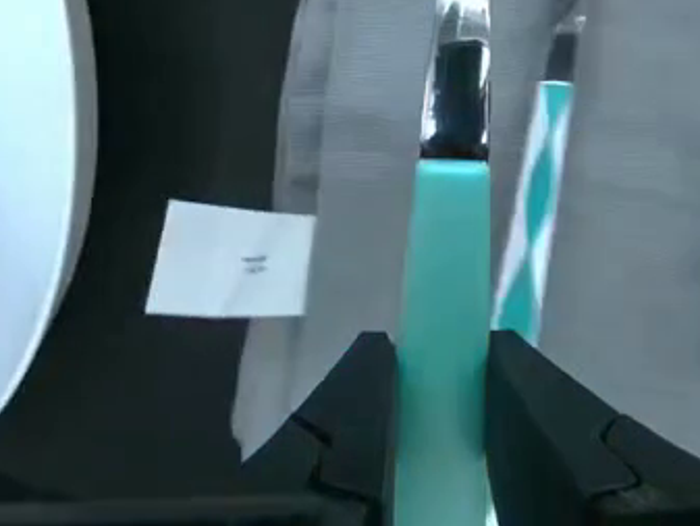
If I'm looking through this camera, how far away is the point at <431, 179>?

approximately 104 mm

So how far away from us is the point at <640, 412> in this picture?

approximately 160 mm

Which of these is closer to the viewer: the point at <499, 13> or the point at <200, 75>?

the point at <499, 13>

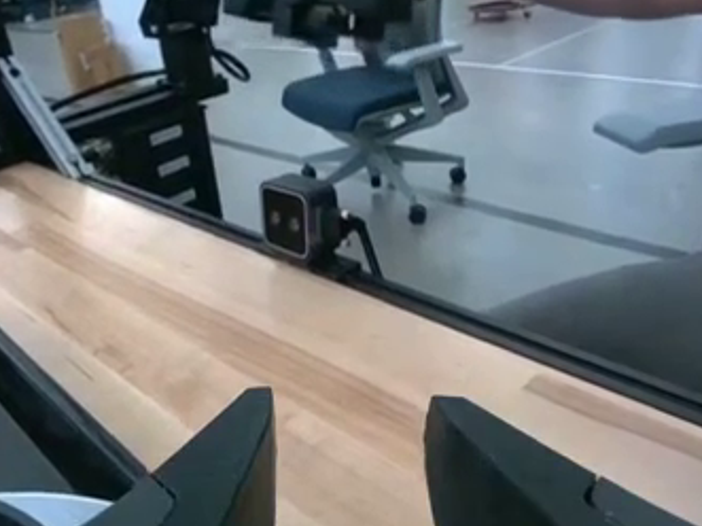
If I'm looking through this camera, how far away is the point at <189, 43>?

approximately 825 mm

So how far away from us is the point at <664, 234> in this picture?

approximately 2098 mm

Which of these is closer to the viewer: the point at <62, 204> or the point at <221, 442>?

the point at <221, 442>

